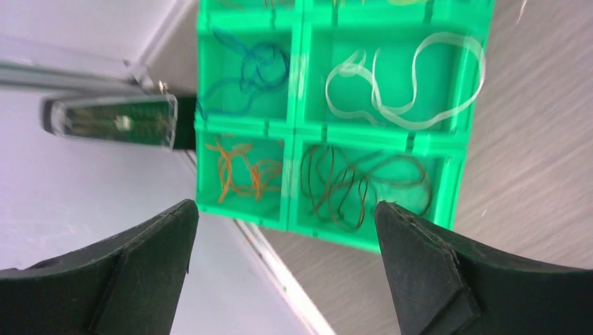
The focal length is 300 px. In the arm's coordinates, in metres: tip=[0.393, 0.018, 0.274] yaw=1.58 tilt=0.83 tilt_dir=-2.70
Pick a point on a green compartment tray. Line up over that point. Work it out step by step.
Green compartment tray: pixel (266, 40)
Spot straight below the gripper: (378, 157)
Offset right in the image: about -0.134 m
Offset up in the image: about 0.147 m
Image right, in the arm's axes = (cos(yaw), sin(yaw)) = (cos(1.58), sin(1.58)) = (-0.009, 1.000)
Image up, in the arm's axes = (-sin(yaw), cos(yaw)) = (-1.000, -0.009)
Move = offset right * image right + offset up * image up = -0.134 * (-0.009, 1.000) + 0.147 * (-1.000, -0.009) = (-0.146, -0.135) m
Goal = tip + move = (0.393, 0.018) + (-0.146, -0.135) = (0.247, -0.117) m
Length of the move = sqrt((-0.146)^2 + (-0.135)^2) = 0.199 m
Lined up before the move (within 0.02 m)? 0.199 >= 0.02, so no
